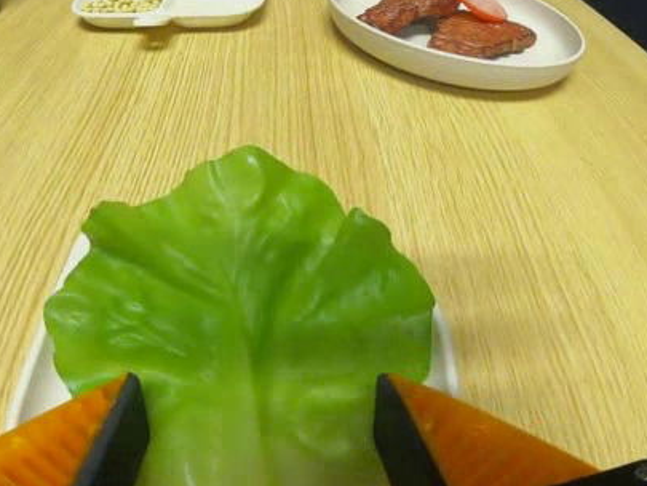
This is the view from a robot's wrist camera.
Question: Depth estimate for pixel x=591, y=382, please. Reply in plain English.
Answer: 18.1cm.

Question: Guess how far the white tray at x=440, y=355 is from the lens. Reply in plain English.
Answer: Estimated at 17.8cm.

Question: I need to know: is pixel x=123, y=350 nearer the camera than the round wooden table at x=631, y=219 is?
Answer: Yes

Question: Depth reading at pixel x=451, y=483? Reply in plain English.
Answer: Pixel x=451, y=483 sits about 9.5cm away.

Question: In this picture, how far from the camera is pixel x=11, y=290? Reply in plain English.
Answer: Roughly 18.8cm.

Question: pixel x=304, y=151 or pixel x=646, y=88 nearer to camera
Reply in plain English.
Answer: The nearer one is pixel x=304, y=151.

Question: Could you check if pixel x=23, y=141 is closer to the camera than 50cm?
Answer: Yes

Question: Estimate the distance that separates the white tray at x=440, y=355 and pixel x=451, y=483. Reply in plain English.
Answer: approx 8.5cm

